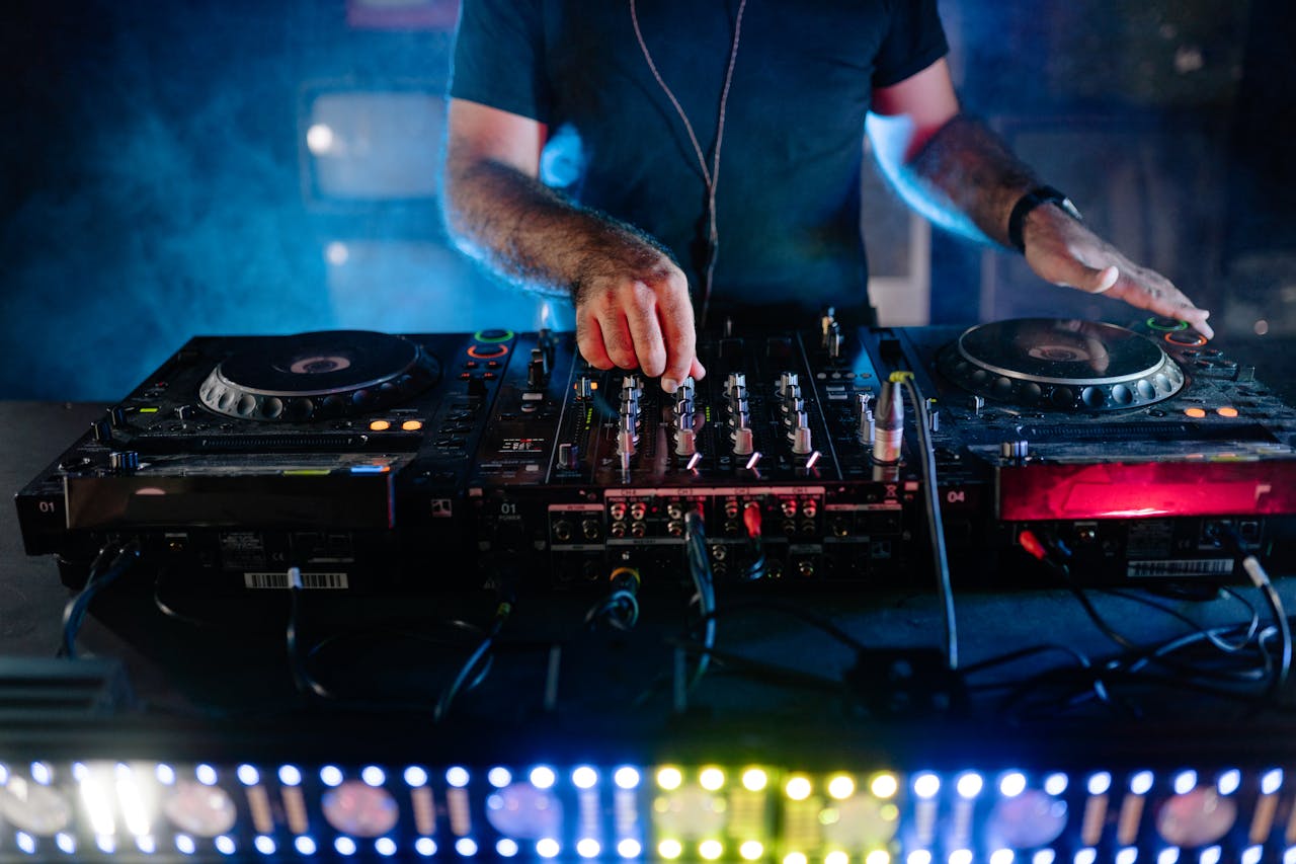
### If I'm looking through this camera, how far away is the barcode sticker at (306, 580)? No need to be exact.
1132mm

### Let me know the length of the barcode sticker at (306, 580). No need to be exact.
78mm

